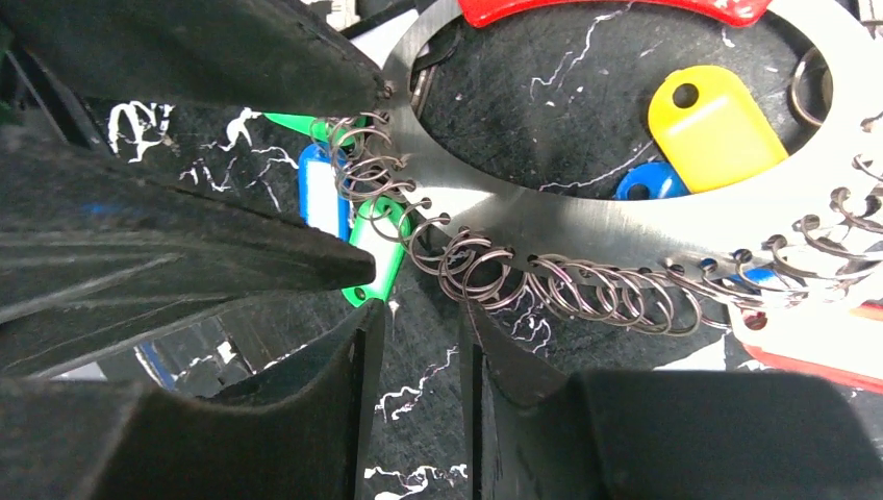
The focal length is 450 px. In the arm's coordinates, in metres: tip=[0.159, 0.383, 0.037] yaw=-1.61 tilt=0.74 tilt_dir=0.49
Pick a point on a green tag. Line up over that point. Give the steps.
Green tag: at (387, 250)
Spot straight below the gripper: (443, 289)
Gap right in the image ≈ -0.021 m
Gap up in the image ≈ 0.014 m
Image right, in the arm's axes = (cos(yaw), sin(yaw)) = (cos(-1.61), sin(-1.61)) = (-0.039, -0.999)
Image up, in the arm's axes = (-sin(yaw), cos(yaw)) = (0.999, -0.039)
Move = gap right · image right + gap up · image up = -0.021 · (-0.039, -0.999) + 0.014 · (0.999, -0.039) = (0.015, 0.020) m
New position = tip + move = (0.159, 0.383) + (0.015, 0.020) = (0.174, 0.403) m
Distance to move = √(0.015² + 0.020²) = 0.025 m
Lined up before moving (within 0.02 m)? 0.025 ≥ 0.02, so no
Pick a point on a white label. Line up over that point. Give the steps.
White label: at (323, 198)
Spot straight below the gripper: (443, 289)
Gap right in the image ≈ -0.048 m
Gap up in the image ≈ 0.032 m
Image right, in the arm's axes = (cos(yaw), sin(yaw)) = (cos(-1.61), sin(-1.61)) = (-0.039, -0.999)
Image up, in the arm's axes = (-sin(yaw), cos(yaw)) = (0.999, -0.039)
Move = gap right · image right + gap up · image up = -0.048 · (-0.039, -0.999) + 0.032 · (0.999, -0.039) = (0.034, 0.047) m
New position = tip + move = (0.159, 0.383) + (0.034, 0.047) = (0.193, 0.430) m
Distance to move = √(0.034² + 0.047²) = 0.058 m
Lined up before moving (within 0.02 m)? 0.058 ≥ 0.02, so no
